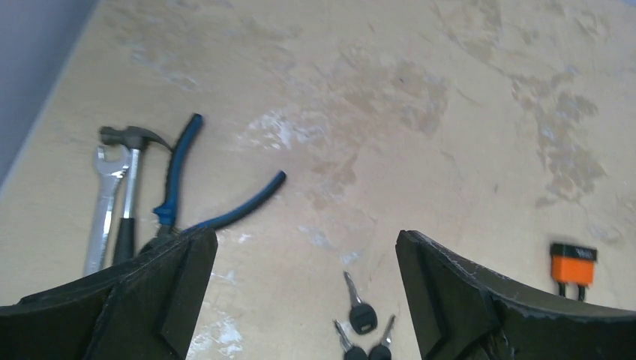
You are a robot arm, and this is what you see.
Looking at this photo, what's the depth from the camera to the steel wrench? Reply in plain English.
Roughly 303 millimeters from the viewpoint.

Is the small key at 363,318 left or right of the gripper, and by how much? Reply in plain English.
I'd say 48 millimeters to the right.

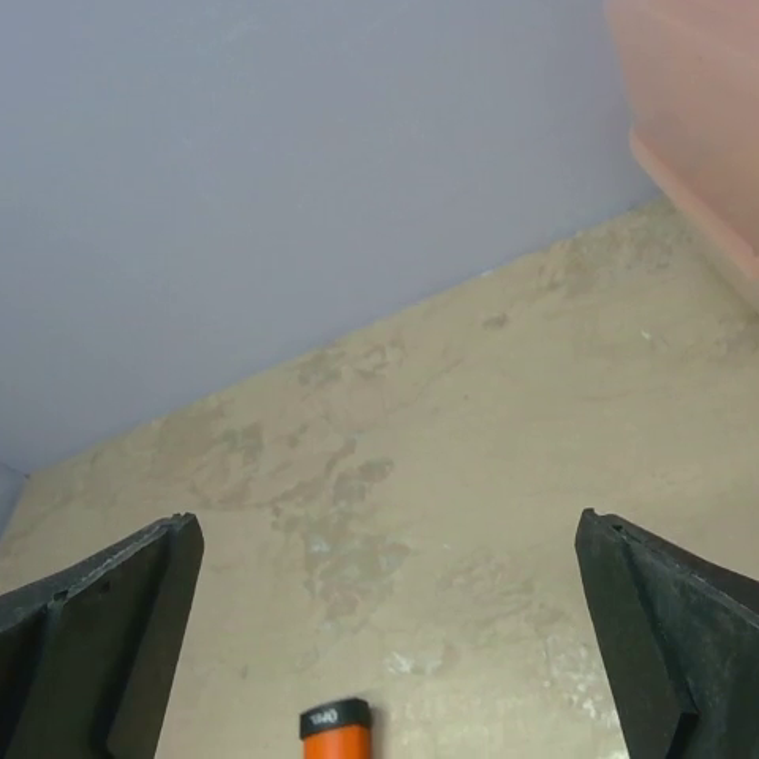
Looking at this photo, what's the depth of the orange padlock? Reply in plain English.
Roughly 421 millimeters from the viewpoint.

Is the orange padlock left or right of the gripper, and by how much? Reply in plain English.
I'd say 34 millimeters to the left.

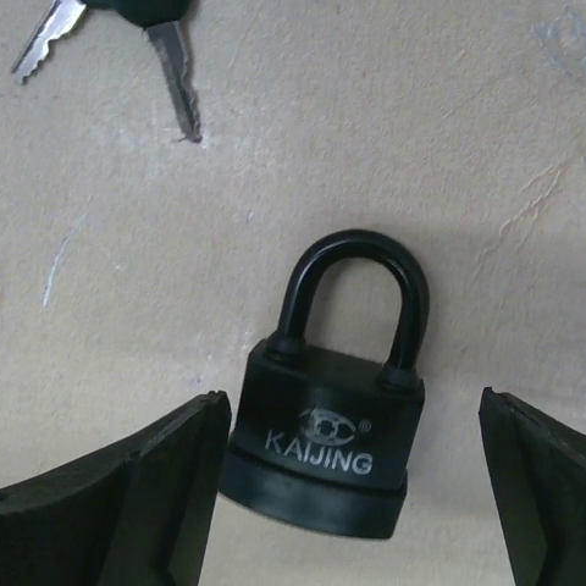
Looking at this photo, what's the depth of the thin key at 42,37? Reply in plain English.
Roughly 150 millimeters from the viewpoint.

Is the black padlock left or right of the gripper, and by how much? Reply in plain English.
I'd say 7 millimeters to the left.

